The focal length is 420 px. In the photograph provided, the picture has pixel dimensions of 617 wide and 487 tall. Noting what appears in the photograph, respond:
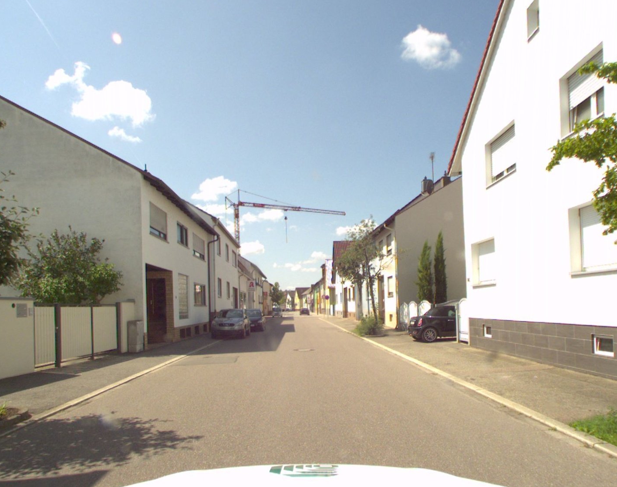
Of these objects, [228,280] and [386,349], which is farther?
[228,280]

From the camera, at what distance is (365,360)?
1145 centimetres

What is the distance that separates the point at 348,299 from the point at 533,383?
4013 cm

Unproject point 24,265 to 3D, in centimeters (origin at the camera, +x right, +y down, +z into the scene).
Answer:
(-417, 33, 611)

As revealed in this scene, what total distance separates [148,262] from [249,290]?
3198 cm

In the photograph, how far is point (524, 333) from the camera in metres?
10.6

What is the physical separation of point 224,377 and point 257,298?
5498 cm

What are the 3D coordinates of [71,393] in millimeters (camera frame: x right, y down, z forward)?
(-4473, 2782, 7528)

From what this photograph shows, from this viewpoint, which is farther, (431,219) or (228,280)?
(228,280)

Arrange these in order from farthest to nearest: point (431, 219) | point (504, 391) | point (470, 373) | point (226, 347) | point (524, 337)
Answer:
point (431, 219), point (226, 347), point (524, 337), point (470, 373), point (504, 391)

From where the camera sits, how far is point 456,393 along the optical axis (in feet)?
23.4

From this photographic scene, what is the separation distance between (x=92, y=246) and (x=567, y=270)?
1481 cm

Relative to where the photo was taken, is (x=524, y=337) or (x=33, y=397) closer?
(x=33, y=397)

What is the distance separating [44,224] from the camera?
52.5 feet

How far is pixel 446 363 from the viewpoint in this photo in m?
10.3

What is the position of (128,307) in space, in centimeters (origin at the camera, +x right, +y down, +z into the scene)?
(-657, 234, 1503)

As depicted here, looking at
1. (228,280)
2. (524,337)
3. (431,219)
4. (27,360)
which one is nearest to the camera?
(27,360)

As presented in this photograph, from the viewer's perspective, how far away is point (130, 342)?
48.3ft

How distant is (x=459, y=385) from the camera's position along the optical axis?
25.9 ft

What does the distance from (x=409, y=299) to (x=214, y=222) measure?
13.7 m

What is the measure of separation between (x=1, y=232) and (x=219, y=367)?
20.0ft

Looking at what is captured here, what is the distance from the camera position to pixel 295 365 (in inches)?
414

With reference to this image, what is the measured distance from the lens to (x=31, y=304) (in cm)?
998
